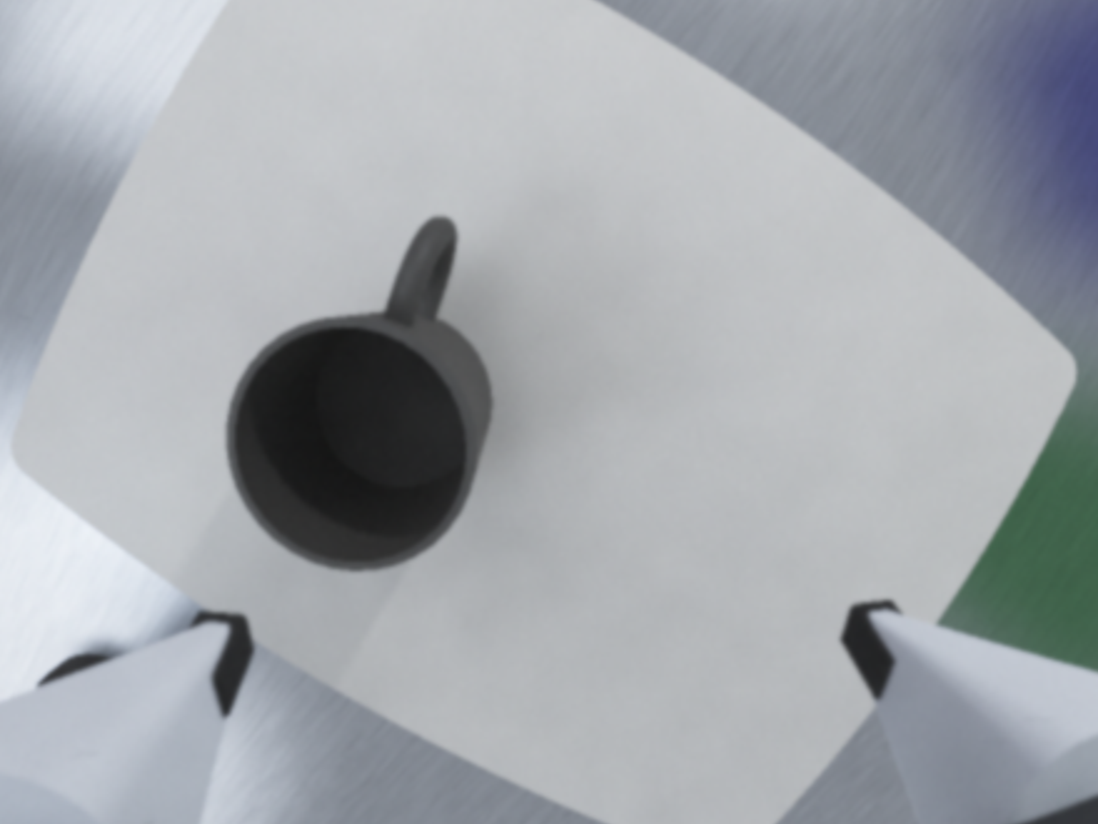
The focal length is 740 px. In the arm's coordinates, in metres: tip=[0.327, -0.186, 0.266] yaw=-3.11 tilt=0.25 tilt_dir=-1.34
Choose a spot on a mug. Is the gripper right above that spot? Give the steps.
Mug: at (365, 423)
Spot straight below the gripper: (538, 417)
Error right in the picture: about -0.071 m
Error up in the picture: about -0.003 m
Picture right, in the arm's axes = (cos(yaw), sin(yaw)) = (cos(-3.11), sin(-3.11)) = (-1.000, -0.032)
Picture up, in the arm's axes = (-sin(yaw), cos(yaw)) = (0.032, -1.000)
Move = error right * picture right + error up * picture up = -0.071 * (-1.000, -0.032) + (-0.003) * (0.032, -1.000) = (0.071, 0.005) m
Goal = tip + move = (0.327, -0.186) + (0.071, 0.005) = (0.398, -0.181) m
Length of the move = sqrt(0.071^2 + 0.005^2) = 0.071 m
Lined up (within 0.02 m)? 0.071 >= 0.02, so no
